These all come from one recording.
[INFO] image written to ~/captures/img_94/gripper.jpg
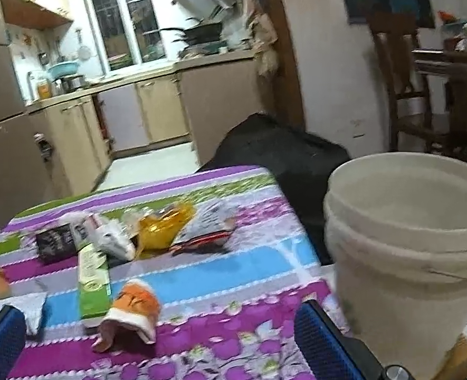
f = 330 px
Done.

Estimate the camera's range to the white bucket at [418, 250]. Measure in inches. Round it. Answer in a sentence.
The white bucket at [418, 250] sits 10 inches from the camera.

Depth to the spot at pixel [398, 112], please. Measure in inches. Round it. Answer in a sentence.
The estimated depth of the spot at pixel [398, 112] from the camera is 64 inches.

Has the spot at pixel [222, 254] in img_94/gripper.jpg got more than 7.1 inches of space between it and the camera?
yes

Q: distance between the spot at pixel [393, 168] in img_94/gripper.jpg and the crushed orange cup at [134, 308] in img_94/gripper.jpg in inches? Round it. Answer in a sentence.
The direct distance between the spot at pixel [393, 168] in img_94/gripper.jpg and the crushed orange cup at [134, 308] in img_94/gripper.jpg works out to 16 inches.

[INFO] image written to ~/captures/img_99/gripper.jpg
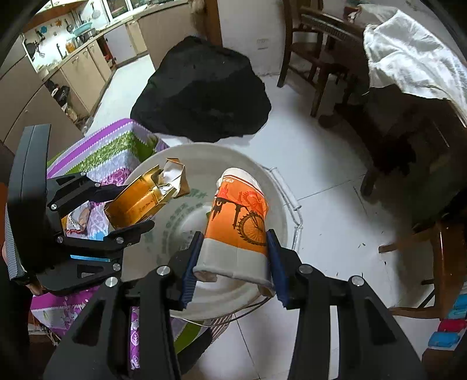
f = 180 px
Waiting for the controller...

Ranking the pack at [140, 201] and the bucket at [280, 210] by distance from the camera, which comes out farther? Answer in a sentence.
Of the pack at [140, 201] and the bucket at [280, 210], the one with the larger depth is the bucket.

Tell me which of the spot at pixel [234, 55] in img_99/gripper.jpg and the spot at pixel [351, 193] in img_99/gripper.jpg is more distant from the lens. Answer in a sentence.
Of the spot at pixel [234, 55] in img_99/gripper.jpg and the spot at pixel [351, 193] in img_99/gripper.jpg, the one with the larger depth is the spot at pixel [234, 55] in img_99/gripper.jpg.

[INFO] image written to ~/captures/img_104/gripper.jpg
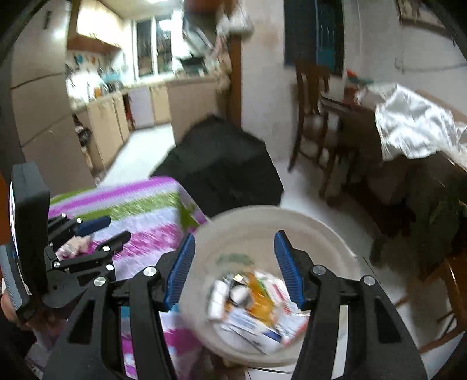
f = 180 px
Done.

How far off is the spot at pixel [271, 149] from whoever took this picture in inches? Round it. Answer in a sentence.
As far as I can tell, the spot at pixel [271, 149] is 62 inches from the camera.

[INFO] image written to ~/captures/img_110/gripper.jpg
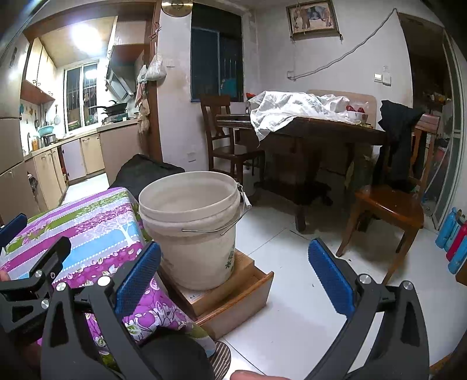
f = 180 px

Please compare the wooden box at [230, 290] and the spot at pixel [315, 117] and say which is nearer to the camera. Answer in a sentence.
Out of the wooden box at [230, 290] and the spot at pixel [315, 117], closest to the camera is the wooden box at [230, 290].

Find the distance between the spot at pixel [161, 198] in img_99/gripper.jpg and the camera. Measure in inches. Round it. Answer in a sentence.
The spot at pixel [161, 198] in img_99/gripper.jpg has a depth from the camera of 7 inches.

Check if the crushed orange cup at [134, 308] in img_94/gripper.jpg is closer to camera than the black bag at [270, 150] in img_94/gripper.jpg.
yes

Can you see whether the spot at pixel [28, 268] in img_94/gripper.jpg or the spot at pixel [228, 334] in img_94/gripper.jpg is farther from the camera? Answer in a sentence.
Depth comparison of the spot at pixel [28, 268] in img_94/gripper.jpg and the spot at pixel [228, 334] in img_94/gripper.jpg: the farther is the spot at pixel [28, 268] in img_94/gripper.jpg.

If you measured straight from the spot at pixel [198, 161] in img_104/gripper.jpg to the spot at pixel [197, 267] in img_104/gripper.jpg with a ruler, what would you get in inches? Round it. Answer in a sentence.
The spot at pixel [198, 161] in img_104/gripper.jpg and the spot at pixel [197, 267] in img_104/gripper.jpg are 34 inches apart.

